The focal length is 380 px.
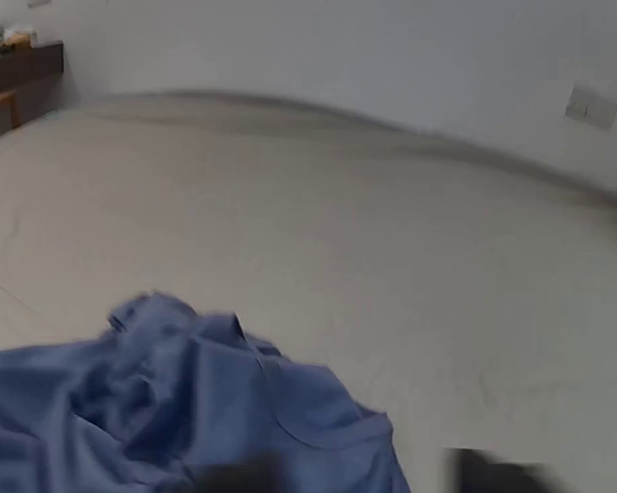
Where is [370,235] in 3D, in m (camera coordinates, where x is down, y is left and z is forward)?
(-0.017, -0.088, 0.540)

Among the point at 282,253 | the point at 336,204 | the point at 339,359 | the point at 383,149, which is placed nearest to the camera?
the point at 339,359

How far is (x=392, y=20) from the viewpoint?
100.4 cm

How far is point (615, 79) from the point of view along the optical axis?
858mm

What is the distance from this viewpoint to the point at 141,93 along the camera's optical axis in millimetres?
1326

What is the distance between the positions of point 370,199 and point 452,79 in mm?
675

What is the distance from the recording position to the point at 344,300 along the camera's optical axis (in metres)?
0.414

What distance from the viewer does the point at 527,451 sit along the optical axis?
0.253 m

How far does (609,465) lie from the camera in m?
0.231

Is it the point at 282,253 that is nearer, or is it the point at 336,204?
the point at 282,253

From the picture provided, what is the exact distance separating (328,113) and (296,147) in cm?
38.8

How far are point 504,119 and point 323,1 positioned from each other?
0.671 m

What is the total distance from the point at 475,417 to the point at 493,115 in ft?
3.433

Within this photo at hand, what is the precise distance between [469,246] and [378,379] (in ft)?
1.025

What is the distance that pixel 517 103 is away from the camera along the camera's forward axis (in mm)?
1010

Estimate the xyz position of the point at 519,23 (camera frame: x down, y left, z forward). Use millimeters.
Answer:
(-694, -589, 892)

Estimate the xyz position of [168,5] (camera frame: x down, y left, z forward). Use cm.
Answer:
(-85.7, 51.8, 113.6)

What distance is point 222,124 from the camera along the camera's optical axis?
971mm

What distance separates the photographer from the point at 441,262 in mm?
496

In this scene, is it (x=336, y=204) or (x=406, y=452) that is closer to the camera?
(x=406, y=452)

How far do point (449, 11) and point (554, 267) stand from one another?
2.798 feet

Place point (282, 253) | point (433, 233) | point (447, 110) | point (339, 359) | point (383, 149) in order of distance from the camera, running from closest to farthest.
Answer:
point (339, 359) → point (282, 253) → point (433, 233) → point (383, 149) → point (447, 110)
